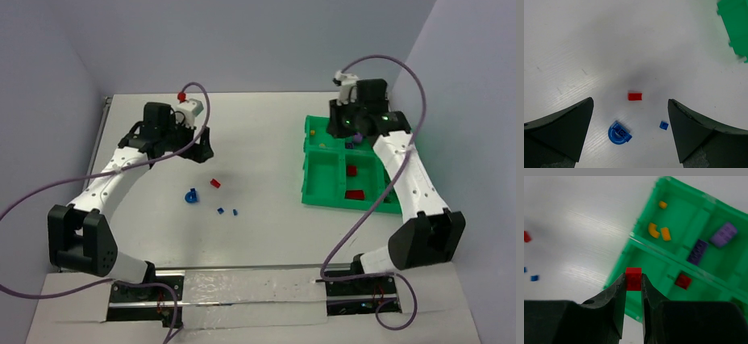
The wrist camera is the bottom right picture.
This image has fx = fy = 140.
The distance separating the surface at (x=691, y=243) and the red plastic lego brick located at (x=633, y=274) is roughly 200 mm.
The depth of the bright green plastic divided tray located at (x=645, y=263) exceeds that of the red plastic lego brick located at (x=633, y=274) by 243 mm.
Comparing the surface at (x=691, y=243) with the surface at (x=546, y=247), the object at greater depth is the surface at (x=546, y=247).
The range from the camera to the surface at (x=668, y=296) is 372 mm.
